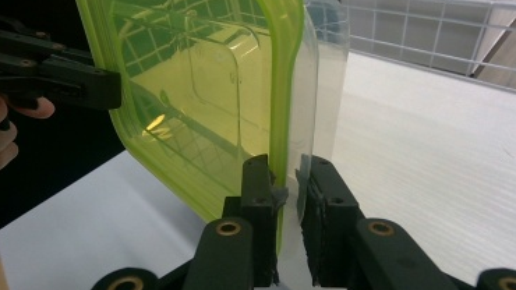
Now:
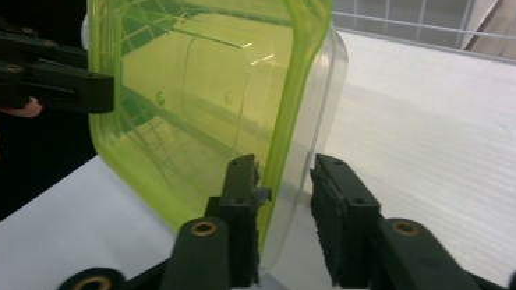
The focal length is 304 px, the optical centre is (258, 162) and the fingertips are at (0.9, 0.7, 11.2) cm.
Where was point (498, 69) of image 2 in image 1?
[505, 98]
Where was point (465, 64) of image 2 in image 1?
[474, 92]
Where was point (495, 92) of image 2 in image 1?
[501, 120]
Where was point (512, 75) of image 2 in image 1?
out of view
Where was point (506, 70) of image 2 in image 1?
[513, 100]
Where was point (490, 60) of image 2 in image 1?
[498, 90]
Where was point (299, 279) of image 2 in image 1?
[303, 282]
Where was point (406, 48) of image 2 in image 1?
[420, 73]
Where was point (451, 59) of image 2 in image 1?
[461, 86]
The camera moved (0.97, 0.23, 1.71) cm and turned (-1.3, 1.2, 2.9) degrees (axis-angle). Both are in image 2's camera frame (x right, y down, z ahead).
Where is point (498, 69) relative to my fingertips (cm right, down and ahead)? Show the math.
In image 1: (505, 98)
Lens distortion: small
With the camera's turn undone = (505, 98) rotated by (1.3, -1.2, -2.9) degrees = (492, 80)
Shift in y = 80 - 69 = 11 px
Pixels from centre = 80 - 162 = -82 px
Depth = (focal length × move down - pixels from centre × move ahead) / shift = (304 × 0.23 - (-82) × 1.71) / 11 = (69.92 - (-140.22)) / 11 = 210.14 / 11 = 19.1 cm
Right of the camera ≈ 15.2 cm
Down from the camera ≈ -6.0 cm
From the fingertips = (right, down, depth) - fingertips = (15.2, -6.0, 19.1) - (0.9, 0.7, 11.2) = (14.3, -6.7, 7.9) cm
Would closing now pinch that exact spot? no
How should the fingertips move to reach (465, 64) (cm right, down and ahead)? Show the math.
In image 1: (474, 92)
Lens distortion: small
With the camera's turn undone = (474, 92) rotated by (1.3, -1.2, -2.9) degrees = (462, 75)
Shift in y = 75 - 64 = 11 px
Pixels from centre = 75 - 162 = -87 px
Depth = (focal length × move down - pixels from centre × move ahead) / shift = (304 × 0.23 - (-87) × 1.71) / 11 = (69.92 - (-148.77)) / 11 = 218.69 / 11 = 19.9 cm
Right of the camera = (x - centre x) × depth / focal length = (465 - 258) × 19.9 / 304 = 13.6 cm
Down from the camera = (y - centre y) × depth / focal length = (64 - 162) × 19.9 / 304 = -6.4 cm
From the fingertips = (right, down, depth) - fingertips = (13.6, -6.4, 19.9) - (0.9, 0.7, 11.2) = (12.7, -7.1, 8.7) cm
Would closing now pinch that exact spot? no
